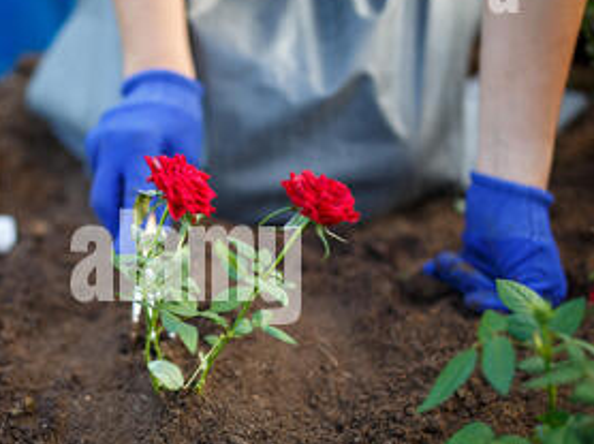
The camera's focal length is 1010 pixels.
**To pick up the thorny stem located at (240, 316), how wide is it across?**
0.5 cm.

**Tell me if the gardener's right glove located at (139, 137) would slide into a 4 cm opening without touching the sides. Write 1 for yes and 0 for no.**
0

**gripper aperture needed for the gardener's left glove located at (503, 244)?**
11.1 cm.

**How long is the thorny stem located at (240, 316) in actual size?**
14.1 cm.

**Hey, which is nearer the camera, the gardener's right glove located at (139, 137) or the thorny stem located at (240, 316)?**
The thorny stem.

